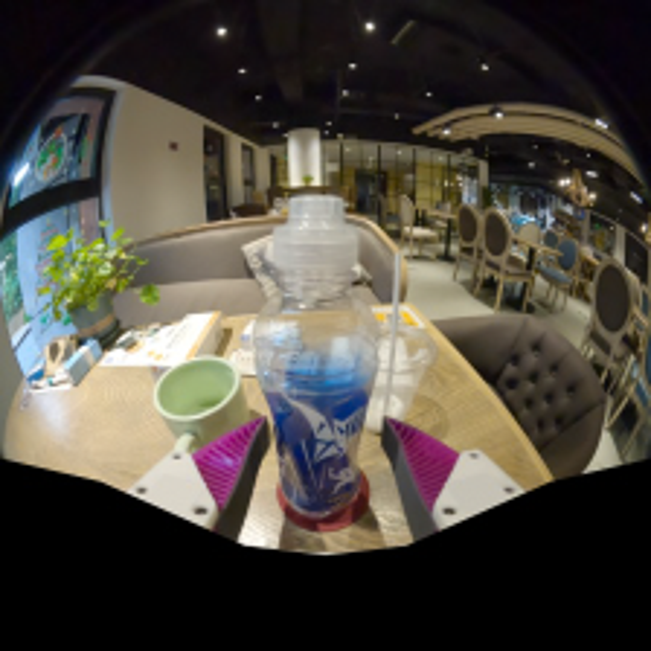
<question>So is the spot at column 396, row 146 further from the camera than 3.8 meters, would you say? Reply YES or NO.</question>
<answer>YES.</answer>
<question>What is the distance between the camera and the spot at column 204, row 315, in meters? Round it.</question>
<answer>Maybe 0.4 meters.</answer>
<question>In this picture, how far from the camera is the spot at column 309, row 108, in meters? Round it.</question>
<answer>I'd say 3.7 meters.</answer>
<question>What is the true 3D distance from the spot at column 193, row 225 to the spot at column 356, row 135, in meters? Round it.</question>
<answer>4.3 meters</answer>
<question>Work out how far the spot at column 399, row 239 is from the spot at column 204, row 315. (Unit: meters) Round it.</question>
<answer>It's about 5.3 meters.</answer>
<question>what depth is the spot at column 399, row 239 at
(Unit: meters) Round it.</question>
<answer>Depth: 5.1 meters.</answer>
